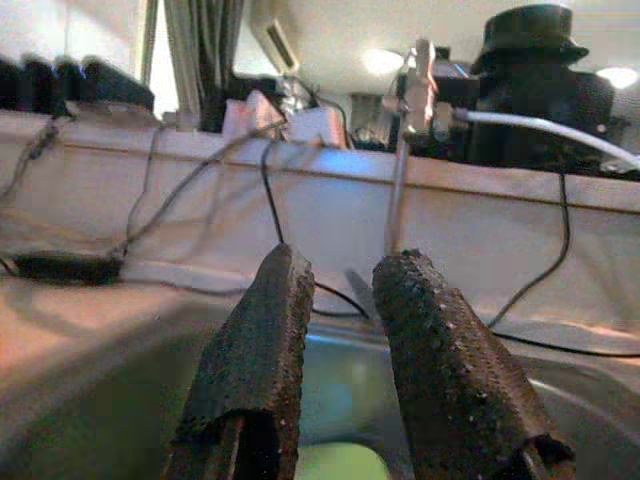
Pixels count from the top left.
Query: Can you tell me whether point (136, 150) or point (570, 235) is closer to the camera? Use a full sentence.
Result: Point (136, 150) and point (570, 235) differ in depth, and the closer of them is point (570, 235).
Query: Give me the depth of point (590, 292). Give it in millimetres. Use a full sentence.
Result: Seen from the camera, point (590, 292) lies at a depth of 523 mm.
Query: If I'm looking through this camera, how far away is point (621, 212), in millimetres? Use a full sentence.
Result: The depth of point (621, 212) is 504 mm.
